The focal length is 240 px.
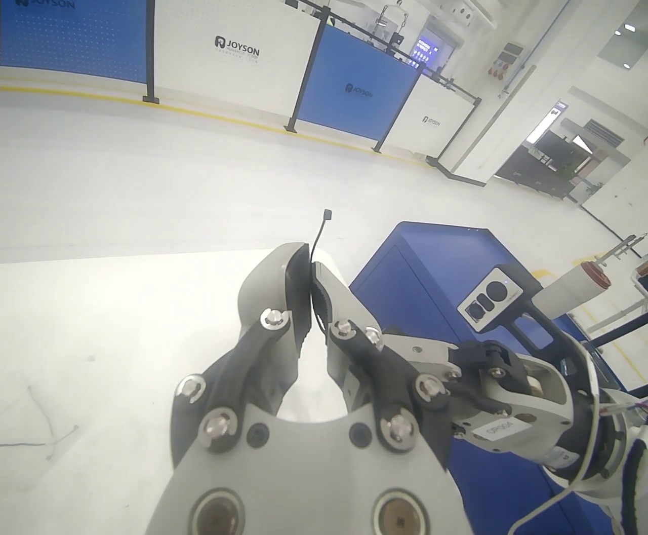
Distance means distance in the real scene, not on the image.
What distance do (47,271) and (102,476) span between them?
316 millimetres

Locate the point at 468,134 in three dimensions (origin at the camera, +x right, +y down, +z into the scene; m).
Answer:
(2.477, -2.156, 3.764)

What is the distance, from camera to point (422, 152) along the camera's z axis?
3.96 m

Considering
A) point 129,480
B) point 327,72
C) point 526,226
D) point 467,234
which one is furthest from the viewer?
point 526,226

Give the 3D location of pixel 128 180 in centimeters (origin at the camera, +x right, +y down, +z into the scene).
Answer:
(-117.7, -55.7, 148.1)

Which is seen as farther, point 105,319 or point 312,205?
point 312,205

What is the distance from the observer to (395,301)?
572mm

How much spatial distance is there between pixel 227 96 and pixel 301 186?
134.9cm

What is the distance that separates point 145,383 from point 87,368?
0.08 meters

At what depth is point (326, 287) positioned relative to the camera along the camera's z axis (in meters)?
0.11

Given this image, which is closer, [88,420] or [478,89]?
[88,420]

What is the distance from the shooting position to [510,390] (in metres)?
0.14

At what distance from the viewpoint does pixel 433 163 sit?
4162mm

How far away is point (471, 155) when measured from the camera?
3863 mm

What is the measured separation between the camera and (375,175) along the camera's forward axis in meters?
2.96

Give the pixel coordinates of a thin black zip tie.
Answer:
[327, 216]

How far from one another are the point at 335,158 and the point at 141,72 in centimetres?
203.3

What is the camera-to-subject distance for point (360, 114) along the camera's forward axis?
121.19 inches
